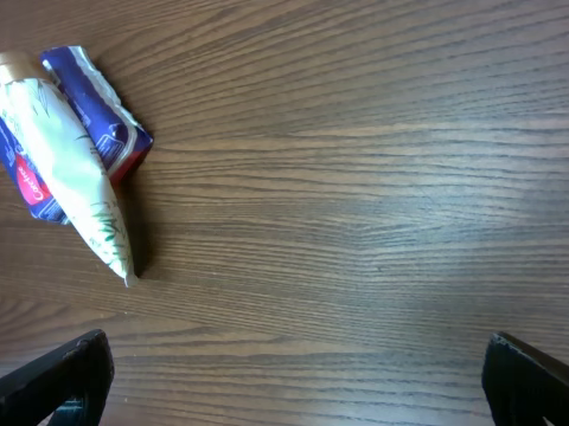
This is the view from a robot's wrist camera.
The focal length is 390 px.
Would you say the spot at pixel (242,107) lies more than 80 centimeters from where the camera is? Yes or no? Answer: no
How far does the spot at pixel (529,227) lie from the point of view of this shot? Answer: 24.0 centimeters
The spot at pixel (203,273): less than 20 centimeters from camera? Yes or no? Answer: no
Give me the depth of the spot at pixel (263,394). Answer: 31.3 centimeters
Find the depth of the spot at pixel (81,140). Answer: 32.4 centimeters
